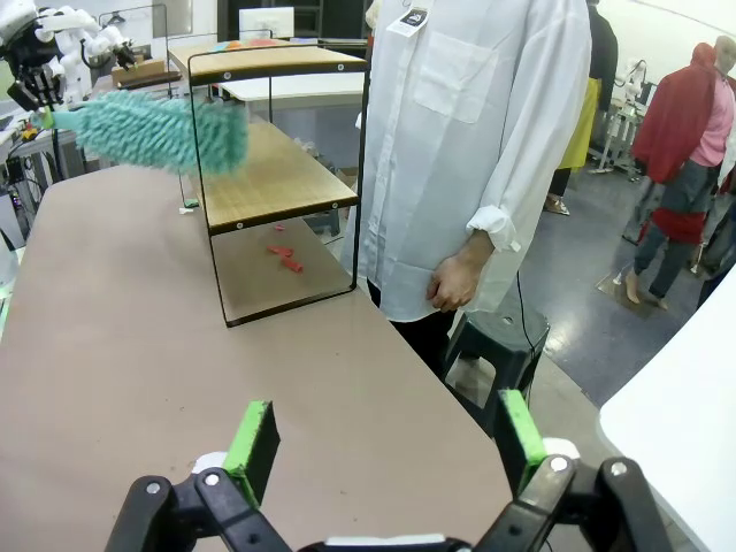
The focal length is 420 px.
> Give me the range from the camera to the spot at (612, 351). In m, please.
about 1.767m
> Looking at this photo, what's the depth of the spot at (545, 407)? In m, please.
about 1.498m
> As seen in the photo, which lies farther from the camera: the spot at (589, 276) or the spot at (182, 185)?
the spot at (589, 276)
